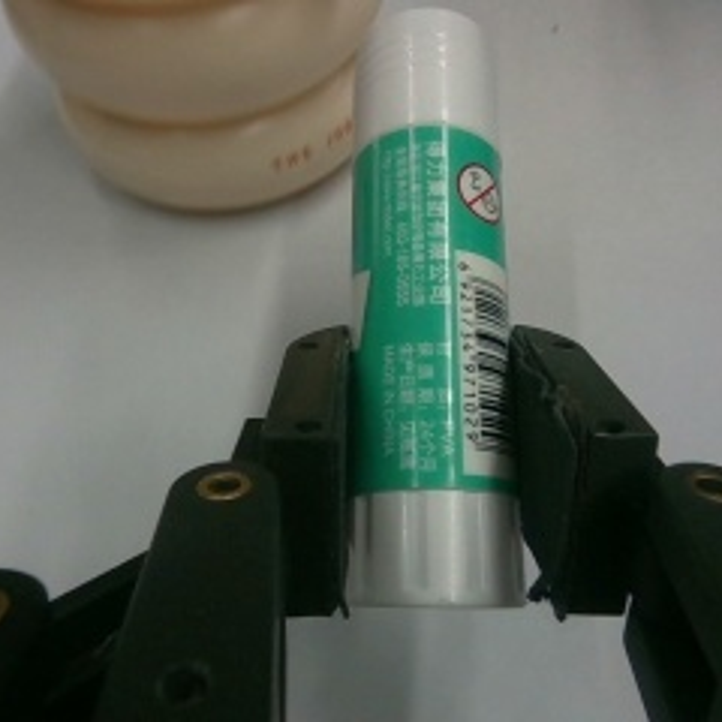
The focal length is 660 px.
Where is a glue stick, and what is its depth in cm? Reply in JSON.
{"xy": [434, 558], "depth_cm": 7.5}
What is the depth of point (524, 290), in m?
0.184
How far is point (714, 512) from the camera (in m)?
0.065
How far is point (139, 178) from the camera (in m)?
0.184
